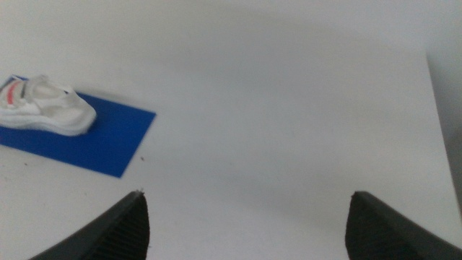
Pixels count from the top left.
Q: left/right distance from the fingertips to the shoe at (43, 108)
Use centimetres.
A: 21.3 cm left
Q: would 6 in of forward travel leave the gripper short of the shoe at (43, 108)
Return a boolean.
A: true
